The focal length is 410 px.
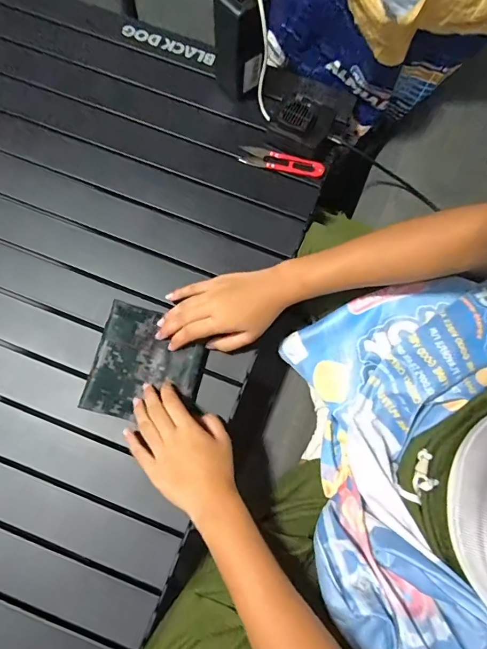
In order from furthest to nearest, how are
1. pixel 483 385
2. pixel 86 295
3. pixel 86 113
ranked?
1. pixel 86 113
2. pixel 86 295
3. pixel 483 385

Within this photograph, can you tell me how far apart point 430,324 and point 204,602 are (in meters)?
0.367

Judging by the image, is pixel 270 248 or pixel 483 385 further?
pixel 270 248

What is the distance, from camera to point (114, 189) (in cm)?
55.2

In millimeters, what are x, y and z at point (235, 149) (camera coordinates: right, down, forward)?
(-12, -248, 577)

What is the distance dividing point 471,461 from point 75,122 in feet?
2.091

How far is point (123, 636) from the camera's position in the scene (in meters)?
0.420

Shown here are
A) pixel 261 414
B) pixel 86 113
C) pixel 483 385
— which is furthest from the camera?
pixel 261 414

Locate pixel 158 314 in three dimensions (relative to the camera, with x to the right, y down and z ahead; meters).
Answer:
(-0.103, -0.013, 0.499)

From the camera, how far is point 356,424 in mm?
467

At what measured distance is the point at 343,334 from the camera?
497mm

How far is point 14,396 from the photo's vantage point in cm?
47.6

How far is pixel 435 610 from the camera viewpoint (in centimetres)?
38.0

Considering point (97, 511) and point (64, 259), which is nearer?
point (97, 511)

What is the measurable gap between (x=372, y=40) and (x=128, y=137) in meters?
0.336

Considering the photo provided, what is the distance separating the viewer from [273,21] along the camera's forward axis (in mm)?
591

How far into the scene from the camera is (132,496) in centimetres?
45.4

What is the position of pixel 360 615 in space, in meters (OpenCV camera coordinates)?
(0.104, 0.259, 0.364)

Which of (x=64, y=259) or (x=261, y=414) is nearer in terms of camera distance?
(x=64, y=259)

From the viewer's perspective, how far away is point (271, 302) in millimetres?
463

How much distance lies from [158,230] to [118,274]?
79 millimetres

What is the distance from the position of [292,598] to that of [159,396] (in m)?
0.226

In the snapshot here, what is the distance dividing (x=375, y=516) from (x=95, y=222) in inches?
19.20
